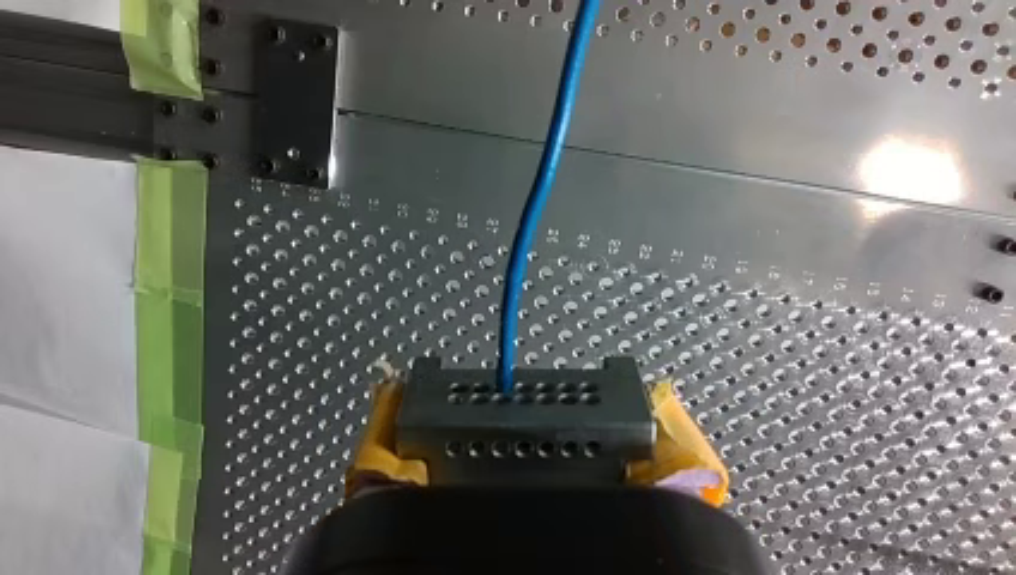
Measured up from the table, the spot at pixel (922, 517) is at 0.0 centimetres.
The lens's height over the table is 45.7 centimetres.
